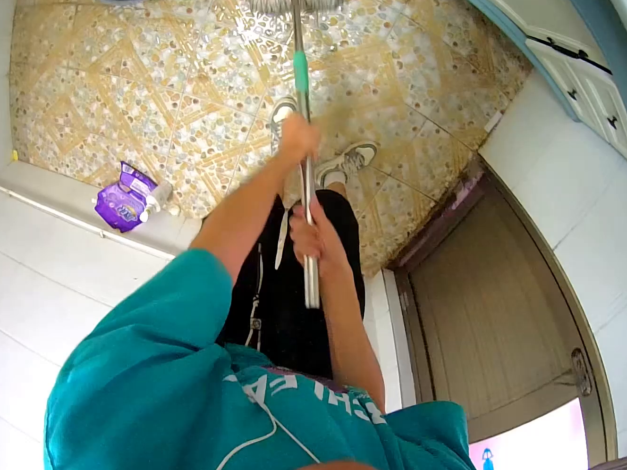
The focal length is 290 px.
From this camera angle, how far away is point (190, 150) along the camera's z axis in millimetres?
1048

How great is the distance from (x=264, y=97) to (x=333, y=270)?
75.4 cm

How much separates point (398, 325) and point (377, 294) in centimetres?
19.9

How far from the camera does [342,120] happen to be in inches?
39.88

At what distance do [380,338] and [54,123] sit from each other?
1.821 metres

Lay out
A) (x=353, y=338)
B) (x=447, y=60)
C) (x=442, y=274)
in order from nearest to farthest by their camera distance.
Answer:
(x=353, y=338) → (x=447, y=60) → (x=442, y=274)

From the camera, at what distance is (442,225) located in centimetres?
126.6

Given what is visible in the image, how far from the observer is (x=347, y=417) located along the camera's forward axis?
0.242 meters

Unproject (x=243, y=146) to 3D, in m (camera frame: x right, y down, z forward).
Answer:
(-0.265, -0.343, 1.060)

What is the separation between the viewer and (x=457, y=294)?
110.4 cm

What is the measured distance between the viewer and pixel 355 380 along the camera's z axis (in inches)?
16.20

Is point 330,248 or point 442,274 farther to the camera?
point 442,274

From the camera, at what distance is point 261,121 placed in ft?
3.275

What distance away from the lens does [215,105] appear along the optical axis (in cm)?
93.8

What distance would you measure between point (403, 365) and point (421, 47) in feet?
4.061

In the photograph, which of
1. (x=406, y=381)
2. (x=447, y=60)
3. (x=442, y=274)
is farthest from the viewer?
(x=442, y=274)

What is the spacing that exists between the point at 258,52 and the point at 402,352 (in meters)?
1.304

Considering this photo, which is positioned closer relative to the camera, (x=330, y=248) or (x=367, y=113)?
(x=330, y=248)

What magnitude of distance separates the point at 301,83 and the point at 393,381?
1.116m

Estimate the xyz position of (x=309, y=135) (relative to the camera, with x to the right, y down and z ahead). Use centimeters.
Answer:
(-0.5, -17.3, 48.5)

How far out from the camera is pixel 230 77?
2.888 ft

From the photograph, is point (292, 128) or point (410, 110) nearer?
point (292, 128)

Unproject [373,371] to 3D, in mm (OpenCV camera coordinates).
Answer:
(101, 217, 421)
